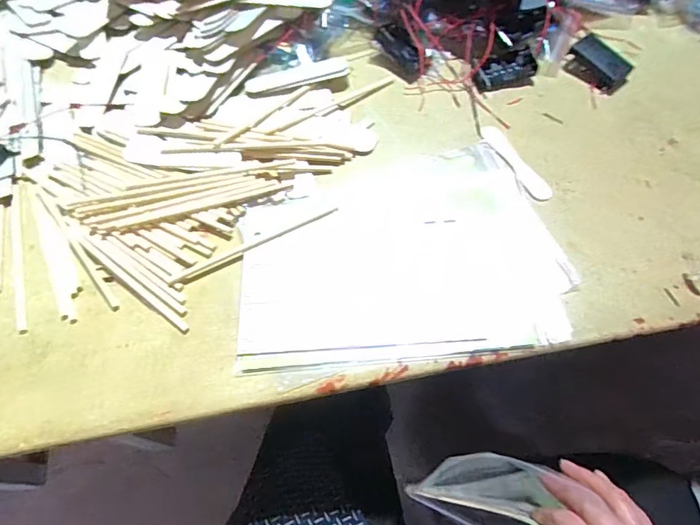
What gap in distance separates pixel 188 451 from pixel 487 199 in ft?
3.027

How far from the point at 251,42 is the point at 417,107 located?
0.179 meters

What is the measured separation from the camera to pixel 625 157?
406 millimetres

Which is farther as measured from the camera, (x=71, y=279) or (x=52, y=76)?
(x=52, y=76)

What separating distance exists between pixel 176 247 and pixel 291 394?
0.513 feet

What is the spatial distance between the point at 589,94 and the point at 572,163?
0.309 ft

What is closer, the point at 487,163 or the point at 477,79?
the point at 487,163

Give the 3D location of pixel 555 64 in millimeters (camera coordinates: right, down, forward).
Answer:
(209, -201, 458)

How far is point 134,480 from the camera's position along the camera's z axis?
95.1 centimetres

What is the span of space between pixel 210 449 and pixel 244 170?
0.834 metres

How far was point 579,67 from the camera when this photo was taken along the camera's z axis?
454 mm

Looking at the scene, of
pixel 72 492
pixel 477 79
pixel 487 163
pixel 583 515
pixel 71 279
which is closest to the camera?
pixel 583 515

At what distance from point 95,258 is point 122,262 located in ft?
0.082

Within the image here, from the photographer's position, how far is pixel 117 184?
393 millimetres

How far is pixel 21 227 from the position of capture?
0.386m

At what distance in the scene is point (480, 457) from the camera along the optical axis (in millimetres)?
335

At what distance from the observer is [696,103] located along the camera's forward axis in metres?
0.438

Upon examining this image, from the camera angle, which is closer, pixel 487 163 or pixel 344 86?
pixel 487 163

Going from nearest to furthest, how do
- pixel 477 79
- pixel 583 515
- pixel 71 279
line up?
pixel 583 515
pixel 71 279
pixel 477 79

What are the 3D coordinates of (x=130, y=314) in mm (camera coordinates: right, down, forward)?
(-171, 40, 348)

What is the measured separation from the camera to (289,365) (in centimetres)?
32.2

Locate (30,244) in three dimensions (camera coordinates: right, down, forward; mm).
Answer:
(-269, -15, 378)

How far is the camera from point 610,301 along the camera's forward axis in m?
0.338
